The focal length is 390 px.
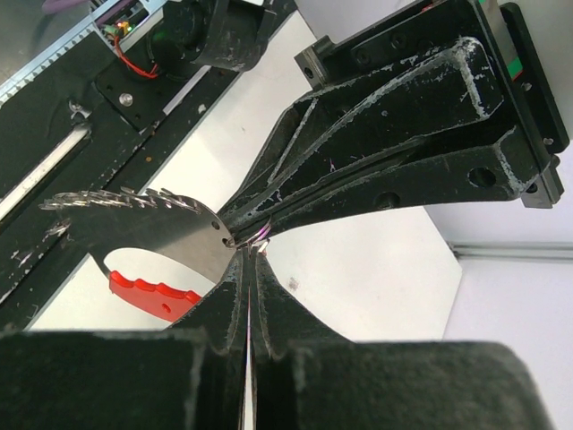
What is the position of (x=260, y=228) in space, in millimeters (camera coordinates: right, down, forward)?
(-11, 6, 161)

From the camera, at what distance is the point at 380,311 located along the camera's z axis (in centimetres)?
72.1

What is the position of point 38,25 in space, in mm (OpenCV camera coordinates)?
(-242, -185, 354)

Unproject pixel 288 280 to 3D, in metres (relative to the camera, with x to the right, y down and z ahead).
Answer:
(0.002, 0.097, 0.571)

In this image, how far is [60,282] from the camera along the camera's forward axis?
0.36 m

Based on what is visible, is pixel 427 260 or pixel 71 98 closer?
pixel 71 98

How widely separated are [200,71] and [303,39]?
0.699 ft

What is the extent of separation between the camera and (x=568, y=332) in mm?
742

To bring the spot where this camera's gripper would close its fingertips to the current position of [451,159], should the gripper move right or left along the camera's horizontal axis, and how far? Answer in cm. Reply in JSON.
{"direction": "right", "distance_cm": 6.6}

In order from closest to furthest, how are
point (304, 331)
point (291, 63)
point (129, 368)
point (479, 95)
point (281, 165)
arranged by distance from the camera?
1. point (129, 368)
2. point (304, 331)
3. point (479, 95)
4. point (281, 165)
5. point (291, 63)

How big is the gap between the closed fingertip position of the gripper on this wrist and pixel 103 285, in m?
0.30

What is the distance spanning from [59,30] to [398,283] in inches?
26.57

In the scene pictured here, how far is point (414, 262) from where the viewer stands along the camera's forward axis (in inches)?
31.83

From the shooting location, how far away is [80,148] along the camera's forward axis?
1.235 ft

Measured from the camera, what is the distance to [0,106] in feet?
1.08

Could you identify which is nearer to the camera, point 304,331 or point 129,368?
point 129,368

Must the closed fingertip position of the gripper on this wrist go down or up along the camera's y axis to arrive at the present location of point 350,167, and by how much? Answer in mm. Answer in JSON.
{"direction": "up", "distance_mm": 34}

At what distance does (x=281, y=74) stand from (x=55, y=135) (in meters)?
0.34

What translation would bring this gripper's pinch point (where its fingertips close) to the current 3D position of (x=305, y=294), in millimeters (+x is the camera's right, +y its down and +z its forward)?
(43, 104, 445)

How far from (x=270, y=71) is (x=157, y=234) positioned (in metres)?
0.44

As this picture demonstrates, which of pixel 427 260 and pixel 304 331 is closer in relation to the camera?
pixel 304 331

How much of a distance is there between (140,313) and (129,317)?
0.01m

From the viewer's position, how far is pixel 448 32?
115 mm

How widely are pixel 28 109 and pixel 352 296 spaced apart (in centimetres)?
53.6

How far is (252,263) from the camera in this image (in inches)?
4.94

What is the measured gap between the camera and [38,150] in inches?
13.70

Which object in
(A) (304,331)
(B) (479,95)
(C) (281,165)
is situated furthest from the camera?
(C) (281,165)
